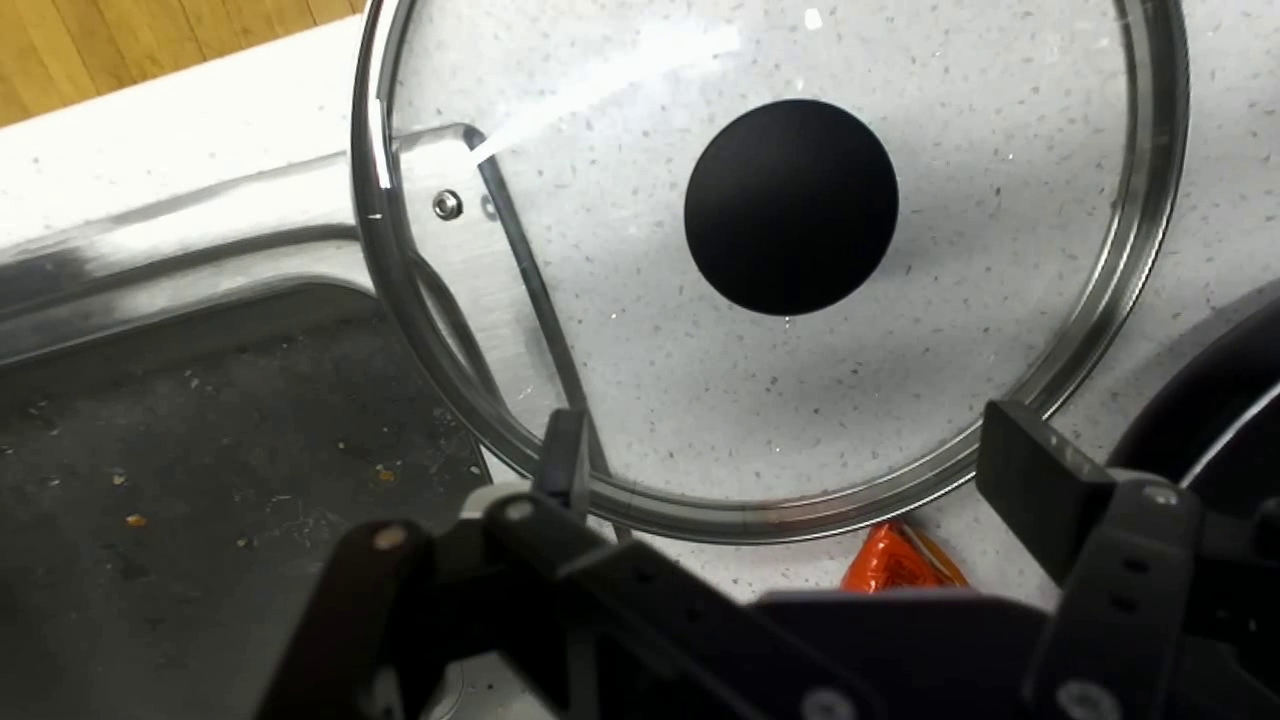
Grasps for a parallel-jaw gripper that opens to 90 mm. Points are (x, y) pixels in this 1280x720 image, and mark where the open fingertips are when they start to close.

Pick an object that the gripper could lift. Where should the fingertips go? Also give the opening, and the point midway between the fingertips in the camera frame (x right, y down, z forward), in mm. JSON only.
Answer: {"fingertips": [[685, 292], [874, 93]], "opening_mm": 80, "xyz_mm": [39, -47, 222]}

